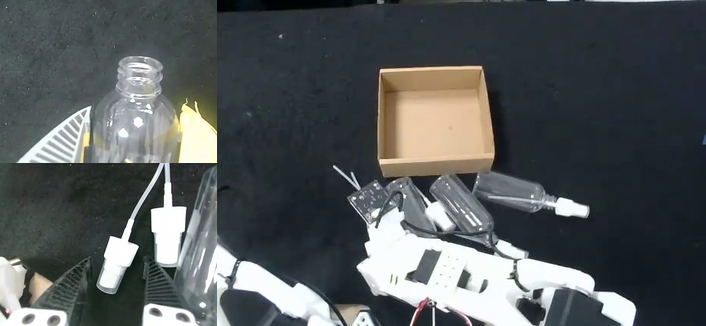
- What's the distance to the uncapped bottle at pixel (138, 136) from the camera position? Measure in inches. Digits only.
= 4.3
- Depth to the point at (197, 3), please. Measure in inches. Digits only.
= 7.7
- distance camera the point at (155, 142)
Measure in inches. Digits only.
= 4.3
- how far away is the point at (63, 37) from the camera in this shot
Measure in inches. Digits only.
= 8.3
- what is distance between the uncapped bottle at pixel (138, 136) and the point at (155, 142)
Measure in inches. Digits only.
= 0.3
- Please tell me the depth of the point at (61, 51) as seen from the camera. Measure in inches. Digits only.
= 8.4
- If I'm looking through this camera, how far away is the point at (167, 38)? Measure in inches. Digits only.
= 7.9
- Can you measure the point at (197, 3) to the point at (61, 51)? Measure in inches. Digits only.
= 4.8
